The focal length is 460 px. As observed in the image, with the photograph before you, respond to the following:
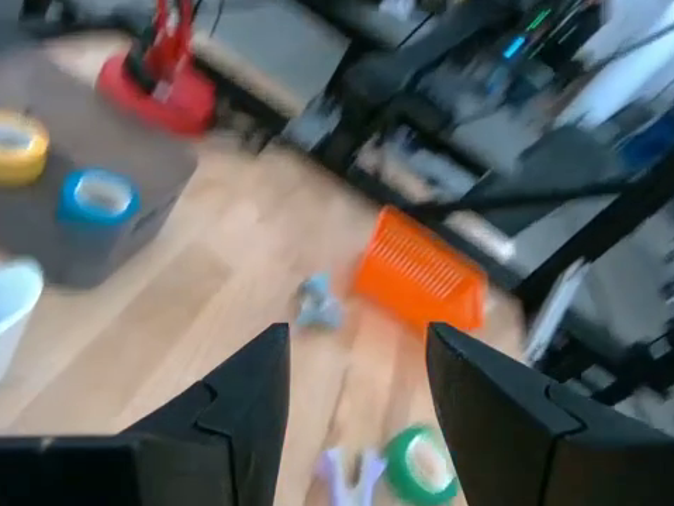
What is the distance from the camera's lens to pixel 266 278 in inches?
17.62

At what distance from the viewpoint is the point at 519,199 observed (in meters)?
0.630

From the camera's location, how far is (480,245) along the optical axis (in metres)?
0.739

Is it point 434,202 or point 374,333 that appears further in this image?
point 434,202

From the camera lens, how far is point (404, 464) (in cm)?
35.1

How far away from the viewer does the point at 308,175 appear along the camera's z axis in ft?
2.078

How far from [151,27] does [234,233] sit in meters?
0.319

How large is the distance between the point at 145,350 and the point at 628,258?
465.3 centimetres

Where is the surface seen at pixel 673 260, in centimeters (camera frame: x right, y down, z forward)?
(318.5, 6.9, 444.0)

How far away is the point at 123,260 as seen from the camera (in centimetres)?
35.7

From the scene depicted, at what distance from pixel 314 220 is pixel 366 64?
0.236m

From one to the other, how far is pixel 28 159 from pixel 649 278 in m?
4.728

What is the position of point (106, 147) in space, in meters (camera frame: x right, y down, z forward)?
(-0.208, -0.095, 0.400)

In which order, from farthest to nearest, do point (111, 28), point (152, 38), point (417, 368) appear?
point (111, 28), point (152, 38), point (417, 368)

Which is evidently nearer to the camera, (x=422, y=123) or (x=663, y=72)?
(x=422, y=123)

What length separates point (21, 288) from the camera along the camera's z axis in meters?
0.238

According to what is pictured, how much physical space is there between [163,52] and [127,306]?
0.334m

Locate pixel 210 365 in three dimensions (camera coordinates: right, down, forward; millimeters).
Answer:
(-98, 87, 347)

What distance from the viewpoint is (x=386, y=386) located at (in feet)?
1.415

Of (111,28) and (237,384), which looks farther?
(111,28)

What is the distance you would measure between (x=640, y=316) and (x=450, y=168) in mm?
3152

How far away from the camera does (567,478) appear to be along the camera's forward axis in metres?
0.057

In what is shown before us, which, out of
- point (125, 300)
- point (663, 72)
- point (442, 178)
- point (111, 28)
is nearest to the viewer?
point (125, 300)
